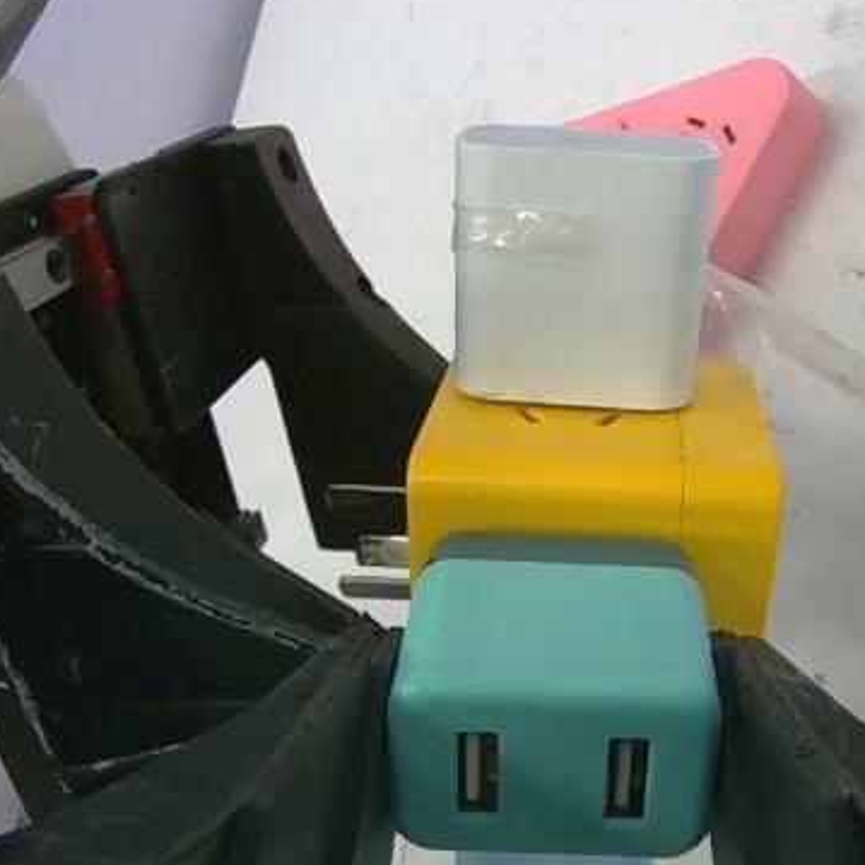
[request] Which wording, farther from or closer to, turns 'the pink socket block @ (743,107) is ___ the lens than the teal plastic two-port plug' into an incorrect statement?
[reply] Closer to
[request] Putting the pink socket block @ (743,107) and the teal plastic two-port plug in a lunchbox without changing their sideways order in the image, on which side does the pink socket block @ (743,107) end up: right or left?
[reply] Right
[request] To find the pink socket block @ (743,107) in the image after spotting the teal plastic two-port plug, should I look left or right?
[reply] Right
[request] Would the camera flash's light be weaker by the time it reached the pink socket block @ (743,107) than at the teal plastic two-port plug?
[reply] Yes
